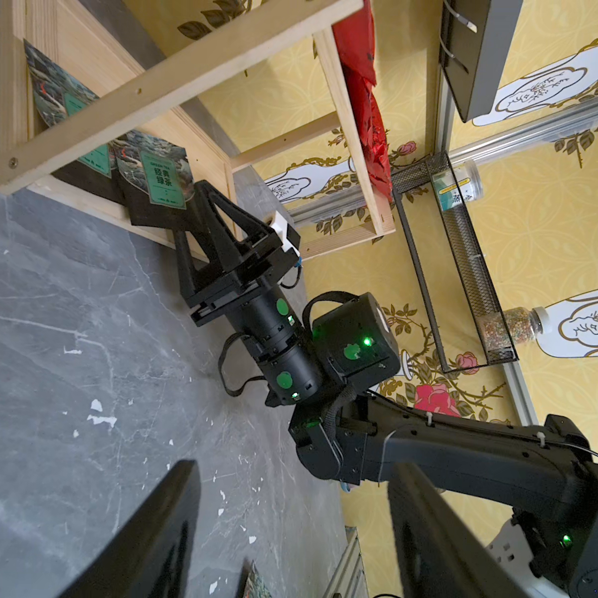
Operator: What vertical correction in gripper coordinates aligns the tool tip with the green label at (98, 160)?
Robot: 5.6 centimetres up
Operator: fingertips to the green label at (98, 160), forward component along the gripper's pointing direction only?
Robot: 20.3 centimetres
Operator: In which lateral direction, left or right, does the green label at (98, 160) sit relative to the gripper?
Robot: left
